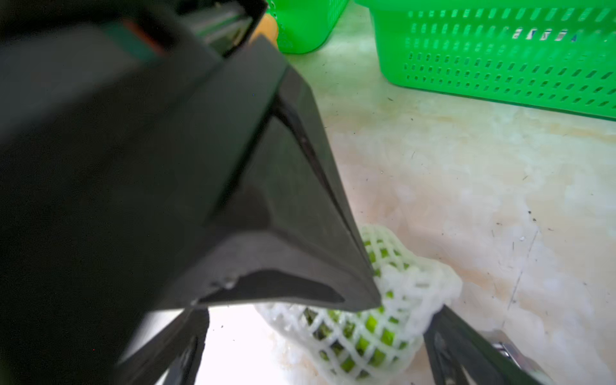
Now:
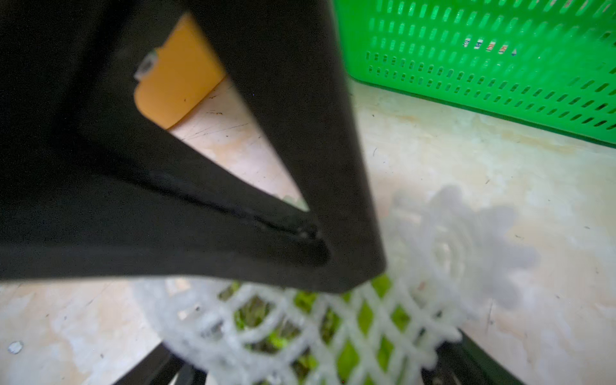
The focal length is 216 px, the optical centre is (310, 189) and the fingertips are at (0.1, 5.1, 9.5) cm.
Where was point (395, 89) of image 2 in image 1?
[433, 91]
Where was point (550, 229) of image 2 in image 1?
[588, 223]
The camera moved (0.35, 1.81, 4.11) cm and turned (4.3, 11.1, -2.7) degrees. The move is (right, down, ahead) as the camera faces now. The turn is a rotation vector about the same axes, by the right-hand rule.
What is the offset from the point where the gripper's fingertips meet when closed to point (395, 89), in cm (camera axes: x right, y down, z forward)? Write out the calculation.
Same point in image 1: (433, 91)
Lens distortion: small
With the camera's turn undone = (433, 91) rotated by (-4.3, -11.1, 2.7) degrees = (383, 121)
Parallax in y = 121 - 89 = 32 px
Pixels from centre = 121 - 189 = -68 px
Depth = (focal length * move down - pixels from centre * move ahead) / parallax = (216 * 1.81 - (-68) * 4.11) / 32 = (390.96 - (-279.48)) / 32 = 670.44 / 32 = 21.0 cm
Right of the camera ≈ 8.2 cm
Down from the camera ≈ -9.0 cm
From the fingertips = (right, down, depth) - fingertips = (8.2, -9.0, 21.0) - (0.1, 5.1, 9.5) = (8.1, -14.1, 11.5) cm
Would closing now pinch that exact spot? no
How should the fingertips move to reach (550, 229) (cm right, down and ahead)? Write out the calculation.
Same point in image 1: (588, 223)
Lens distortion: small
With the camera's turn undone = (588, 223) rotated by (-4.3, -11.1, 2.7) degrees = (499, 242)
Parallax in x = 499 - 550 = -51 px
Pixels from centre = 499 - 310 = 189 px
Depth = (focal length * move right - pixels from centre * move ahead) / parallax = (216 * 0.35 - 189 * 4.11) / (-51) = (75.6 - 776.79) / (-51) = -701.19 / (-51) = 13.7 cm
Right of the camera ≈ 15.3 cm
Down from the camera ≈ 2.4 cm
From the fingertips = (right, down, depth) - fingertips = (15.3, 2.4, 13.7) - (0.1, 5.1, 9.5) = (15.2, -2.7, 4.2) cm
Would closing now pinch that exact spot? no
